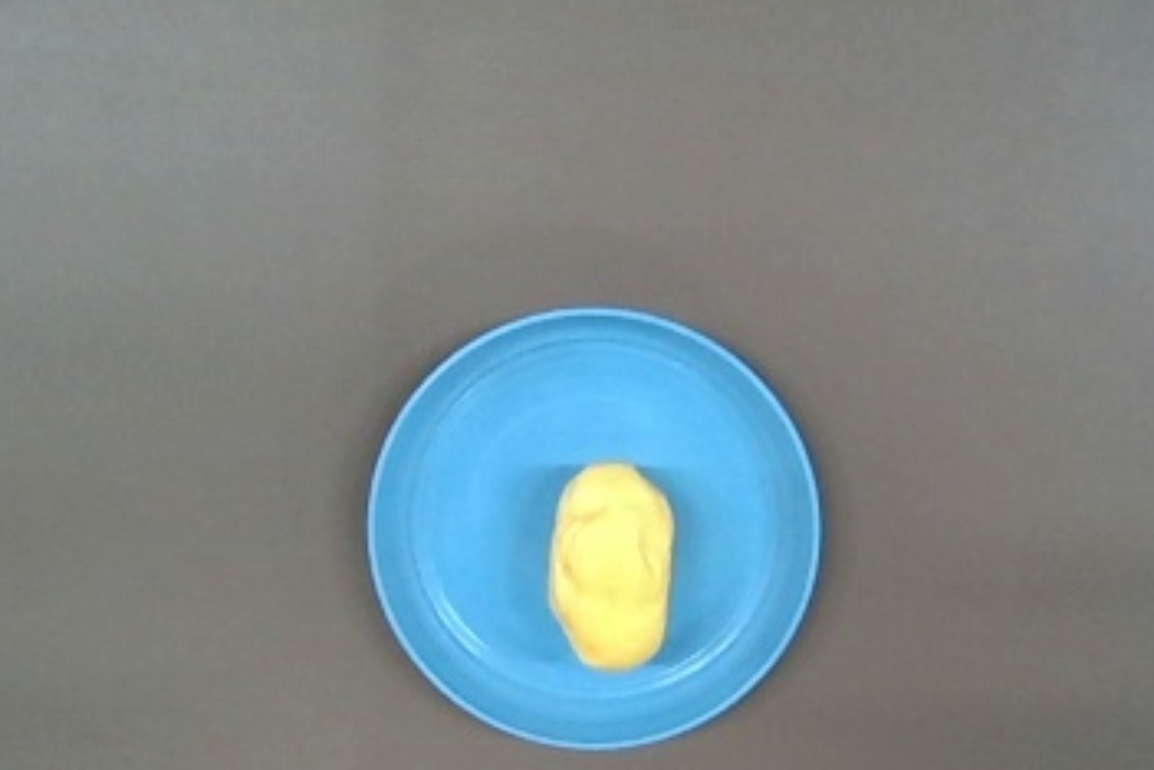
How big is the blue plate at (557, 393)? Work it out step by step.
True span ~ 19.8 cm
Edges: (369, 529), (820, 529)
Span in the image = 820 - 369 = 451 px
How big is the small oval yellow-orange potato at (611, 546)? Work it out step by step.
True span ~ 8.6 cm
Edges: (603, 669), (617, 466)
Span in the image = sqrt((617 - 603)**2 + (669 - 466)**2) = 203 px
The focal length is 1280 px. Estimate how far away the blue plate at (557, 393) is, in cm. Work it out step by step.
Depth = focal length * true span / span in the image = 1280 * 19.8 / 451 = 56.2 cm
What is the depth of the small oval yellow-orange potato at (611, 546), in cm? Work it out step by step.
Depth = focal length * true span / span in the image = 1280 * 8.6 / 203 = 54.2 cm
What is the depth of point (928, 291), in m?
0.560
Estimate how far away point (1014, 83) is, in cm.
54.2
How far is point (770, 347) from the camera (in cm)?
56.4
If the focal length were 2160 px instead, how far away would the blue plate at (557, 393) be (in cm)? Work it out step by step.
Depth = focal length * true span / span in the image = 2160 * 19.8 / 451 = 94.8 cm
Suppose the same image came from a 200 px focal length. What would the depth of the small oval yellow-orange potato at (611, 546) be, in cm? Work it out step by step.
Depth = focal length * true span / span in the image = 200 * 8.6 / 203 = 8.5 cm
